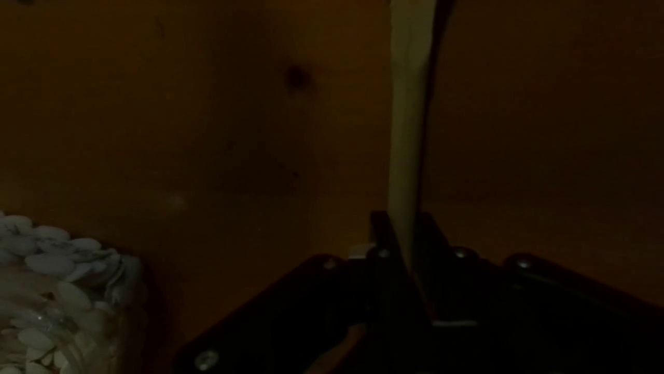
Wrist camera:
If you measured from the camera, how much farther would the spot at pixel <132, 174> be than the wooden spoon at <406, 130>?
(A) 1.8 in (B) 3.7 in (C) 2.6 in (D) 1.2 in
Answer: (D) 1.2 in
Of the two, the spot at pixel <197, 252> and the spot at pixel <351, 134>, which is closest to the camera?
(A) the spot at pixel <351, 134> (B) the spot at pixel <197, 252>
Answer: (A) the spot at pixel <351, 134>
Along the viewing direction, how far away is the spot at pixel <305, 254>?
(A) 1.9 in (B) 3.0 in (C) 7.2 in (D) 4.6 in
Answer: (C) 7.2 in
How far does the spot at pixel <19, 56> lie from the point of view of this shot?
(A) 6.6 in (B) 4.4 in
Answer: (A) 6.6 in
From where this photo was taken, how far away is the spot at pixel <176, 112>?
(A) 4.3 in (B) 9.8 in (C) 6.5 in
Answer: (C) 6.5 in
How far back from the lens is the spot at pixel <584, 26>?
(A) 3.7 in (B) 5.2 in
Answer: (B) 5.2 in
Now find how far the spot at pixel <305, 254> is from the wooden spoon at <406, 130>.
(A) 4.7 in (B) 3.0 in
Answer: (B) 3.0 in
